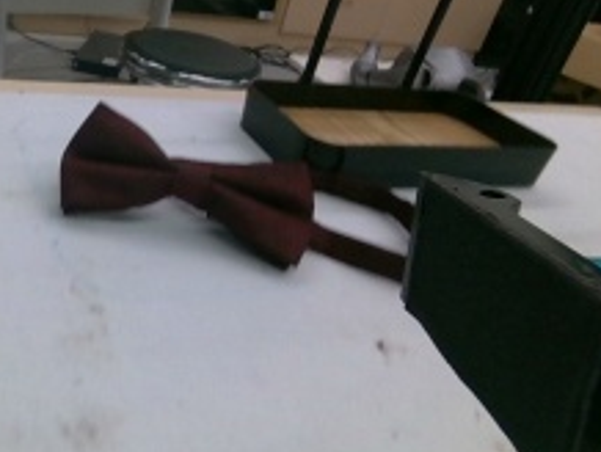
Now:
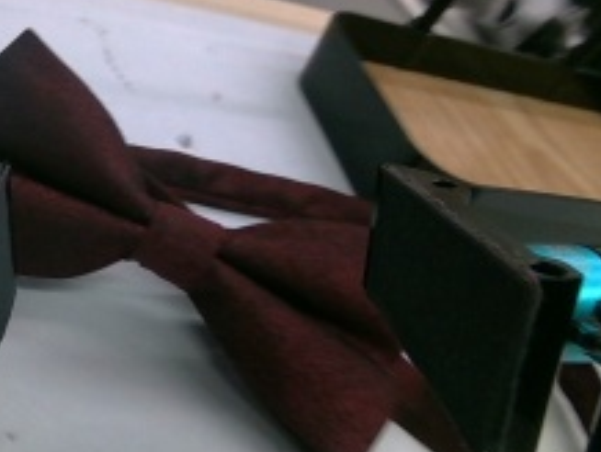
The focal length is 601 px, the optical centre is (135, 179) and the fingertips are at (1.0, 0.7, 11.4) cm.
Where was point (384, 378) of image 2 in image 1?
[305, 224]
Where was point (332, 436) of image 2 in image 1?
[285, 250]
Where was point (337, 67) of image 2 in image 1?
[259, 110]
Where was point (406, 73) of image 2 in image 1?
[306, 109]
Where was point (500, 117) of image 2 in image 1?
[369, 123]
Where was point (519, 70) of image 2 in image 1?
[378, 95]
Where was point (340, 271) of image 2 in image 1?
[271, 176]
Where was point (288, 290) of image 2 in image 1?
[247, 190]
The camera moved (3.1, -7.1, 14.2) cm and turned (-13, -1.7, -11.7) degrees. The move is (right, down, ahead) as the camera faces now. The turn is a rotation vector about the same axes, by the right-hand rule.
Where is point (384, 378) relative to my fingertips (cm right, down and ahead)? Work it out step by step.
In image 1: (305, 224)
Lens distortion: small
With the camera's turn undone = (305, 224) rotated by (13, 1.7, 11.7) degrees = (326, 124)
Parallax in y = 124 - 378 = -254 px
Pixels from centre = 124 - 179 = -55 px
Depth = (focal length * move down - pixels from centre * move ahead) / parallax = (601 * (-7.1) - (-55) * 14.2) / (-254) = (-4267.1 - (-781)) / (-254) = -3486.1 / (-254) = 13.7 cm
Right of the camera = (x - centre x) * depth / focal length = (384 - 135) * 13.7 / 601 = 5.7 cm
Down from the camera = (y - centre y) * depth / focal length = (378 - 179) * 13.7 / 601 = 4.5 cm
From the fingertips = (right, down, depth) - fingertips = (5.7, 4.5, 13.7) - (1.0, 0.7, 11.4) = (4.7, 3.8, 2.3) cm
Between the fingers? no
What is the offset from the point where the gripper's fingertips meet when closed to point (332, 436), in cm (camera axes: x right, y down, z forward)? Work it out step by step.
In image 1: (285, 250)
Lens distortion: small
With the camera's turn undone = (285, 250) rotated by (13, 1.7, 11.7) degrees = (299, 145)
Parallax in y = 145 - 436 = -291 px
Pixels from centre = 145 - 179 = -34 px
Depth = (focal length * move down - pixels from centre * move ahead) / parallax = (601 * (-7.1) - (-34) * 14.2) / (-291) = (-4267.1 - (-482.8)) / (-291) = -3784.3 / (-291) = 13.0 cm
Right of the camera = (x - centre x) * depth / focal length = (332 - 135) * 13.0 / 601 = 4.3 cm
Down from the camera = (y - centre y) * depth / focal length = (436 - 179) * 13.0 / 601 = 5.6 cm
From the fingertips = (right, down, depth) - fingertips = (4.3, 5.6, 13.0) - (1.0, 0.7, 11.4) = (3.3, 4.9, 1.6) cm
Between the fingers? no
